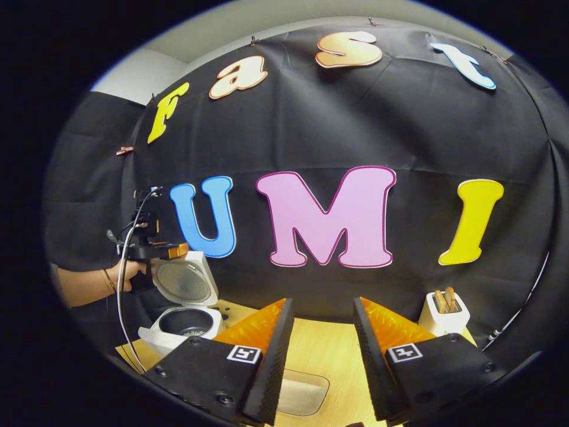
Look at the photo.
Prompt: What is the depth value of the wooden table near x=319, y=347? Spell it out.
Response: Twenty inches.

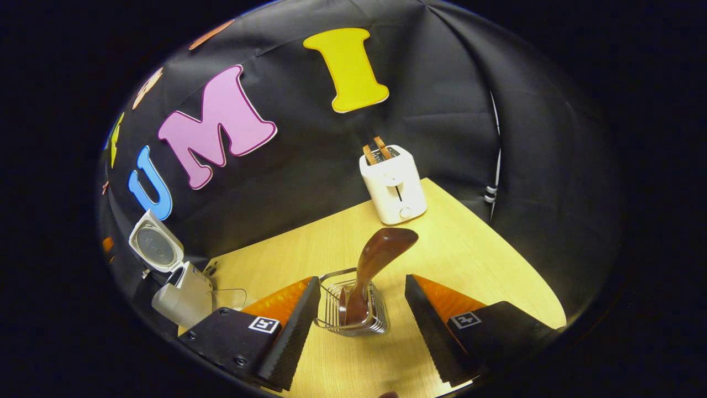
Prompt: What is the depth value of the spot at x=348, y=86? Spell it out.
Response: Fourteen inches.

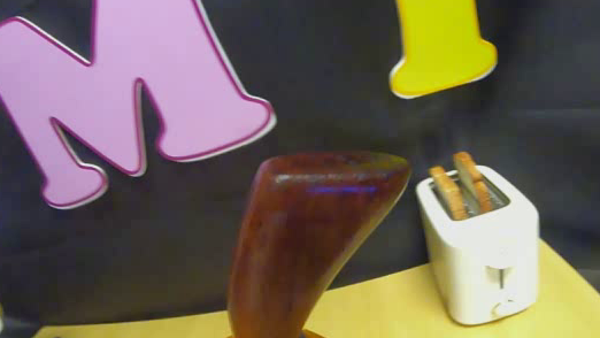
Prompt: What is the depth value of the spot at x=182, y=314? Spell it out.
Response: Twenty-five inches.

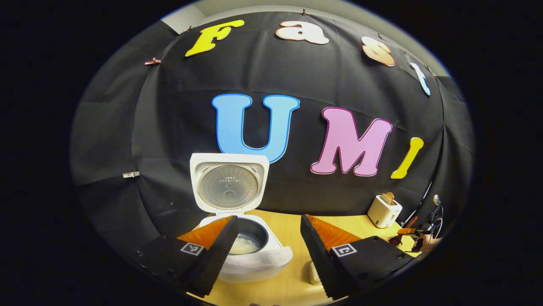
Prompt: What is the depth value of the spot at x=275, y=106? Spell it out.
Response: Eighteen inches.

